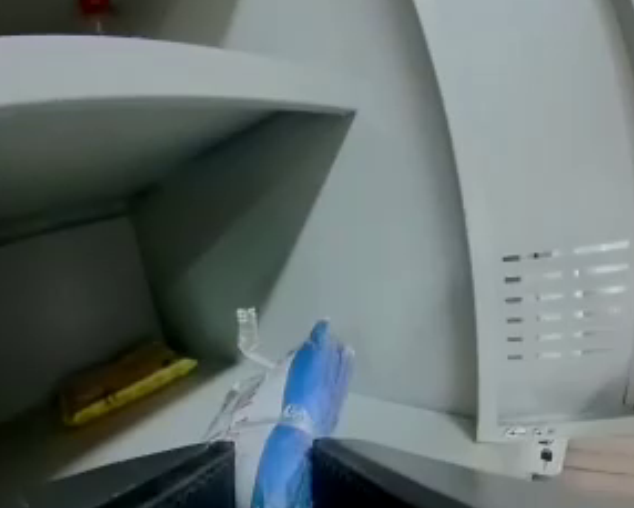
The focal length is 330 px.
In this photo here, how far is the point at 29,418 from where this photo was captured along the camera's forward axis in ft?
0.811

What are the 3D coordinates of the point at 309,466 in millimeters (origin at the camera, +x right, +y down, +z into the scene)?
(-1, 69, 97)

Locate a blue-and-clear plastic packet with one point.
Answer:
(289,433)

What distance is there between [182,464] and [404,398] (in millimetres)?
175

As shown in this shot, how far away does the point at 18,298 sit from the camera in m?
0.273

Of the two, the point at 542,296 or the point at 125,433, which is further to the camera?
the point at 125,433

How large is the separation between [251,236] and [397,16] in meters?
0.180

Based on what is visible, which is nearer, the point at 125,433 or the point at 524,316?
the point at 524,316

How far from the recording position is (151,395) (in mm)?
274

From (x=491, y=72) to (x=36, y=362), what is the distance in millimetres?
460

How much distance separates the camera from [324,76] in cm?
16.3

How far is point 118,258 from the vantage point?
36.9 centimetres

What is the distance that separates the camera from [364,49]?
0.577 ft

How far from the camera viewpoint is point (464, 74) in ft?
0.484

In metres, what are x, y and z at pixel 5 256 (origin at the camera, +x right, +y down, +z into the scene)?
(-0.328, -0.003, 0.265)

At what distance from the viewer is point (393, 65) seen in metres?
0.170

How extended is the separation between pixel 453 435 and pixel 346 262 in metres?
0.124

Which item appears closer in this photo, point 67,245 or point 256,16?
point 256,16
